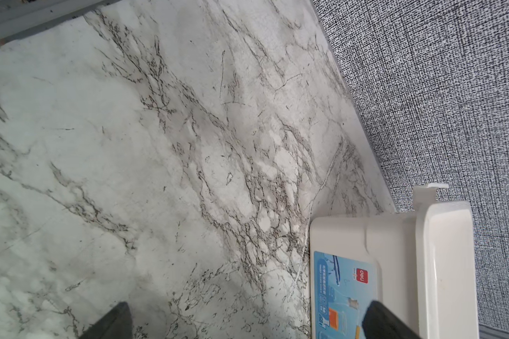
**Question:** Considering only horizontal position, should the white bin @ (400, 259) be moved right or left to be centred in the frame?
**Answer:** left

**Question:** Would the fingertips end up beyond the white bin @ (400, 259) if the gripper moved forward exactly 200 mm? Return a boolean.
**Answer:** true

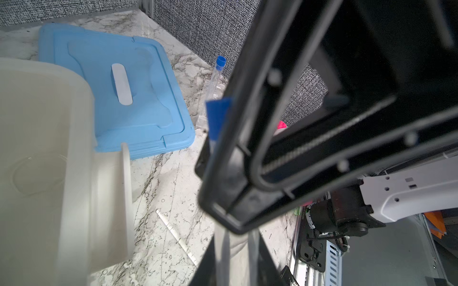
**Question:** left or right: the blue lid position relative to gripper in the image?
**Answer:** left

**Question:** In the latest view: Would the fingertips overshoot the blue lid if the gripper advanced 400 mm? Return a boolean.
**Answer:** true

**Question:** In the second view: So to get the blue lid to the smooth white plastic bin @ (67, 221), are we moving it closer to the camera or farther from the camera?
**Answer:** closer

